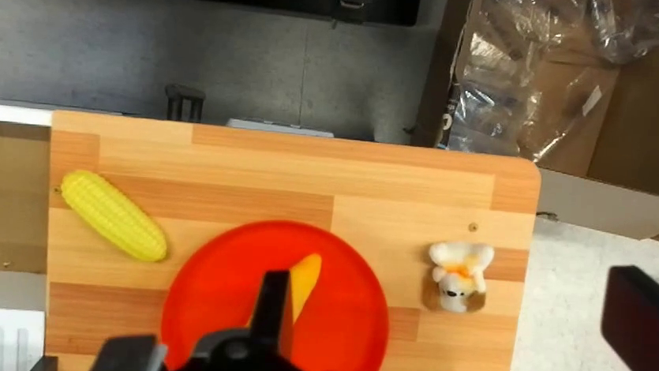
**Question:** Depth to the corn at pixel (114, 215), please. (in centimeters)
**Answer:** 43.2 cm, roughly.

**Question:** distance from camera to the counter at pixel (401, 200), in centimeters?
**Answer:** Maybe 47.4 cm.

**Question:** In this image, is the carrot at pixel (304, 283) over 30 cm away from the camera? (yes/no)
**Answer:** yes

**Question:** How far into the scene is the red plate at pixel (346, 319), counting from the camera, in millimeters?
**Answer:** Its depth is about 472 mm.

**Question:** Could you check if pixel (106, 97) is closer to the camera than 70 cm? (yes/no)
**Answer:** no

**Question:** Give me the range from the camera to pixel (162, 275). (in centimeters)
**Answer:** Pixel (162, 275) sits about 46.9 cm away.

